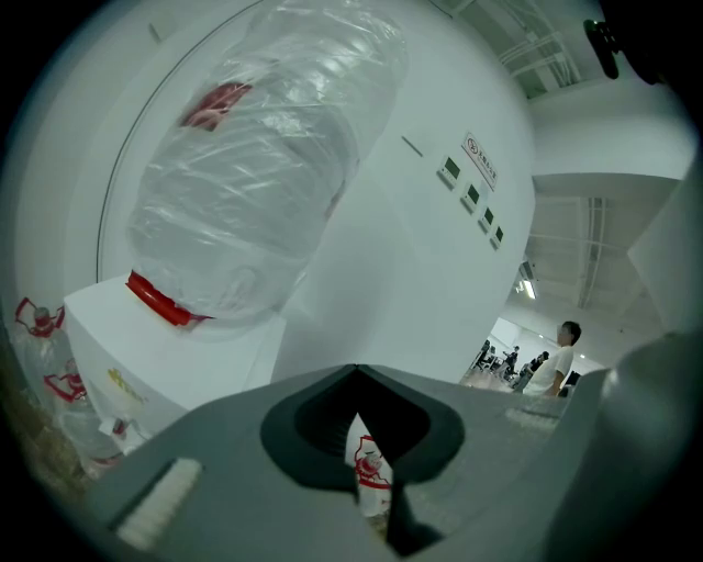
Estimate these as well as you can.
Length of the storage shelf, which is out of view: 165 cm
### Depth check: is the point at (294, 168) in front of the point at (279, 366) from the camera's point of view? Reply YES or NO.
YES

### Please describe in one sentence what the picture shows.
A wide-angle view past a gripper shows a large plastic-wrapped water bottle against a white wall, smaller bottles with red caps and handles at the left, and a person in a white shirt in the background at the right.

### Identify the one closer to the camera: the point at (301, 186) or the point at (352, 314).
point at (301, 186)

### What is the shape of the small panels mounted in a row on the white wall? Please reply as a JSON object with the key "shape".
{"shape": "rectangular"}

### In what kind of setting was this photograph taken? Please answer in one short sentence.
It was taken indoors, in a large room with white walls.

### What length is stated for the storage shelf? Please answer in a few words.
165 cm

### Depth estimate for the container at pixel (253, 186), please. (in centimeters)
11.1

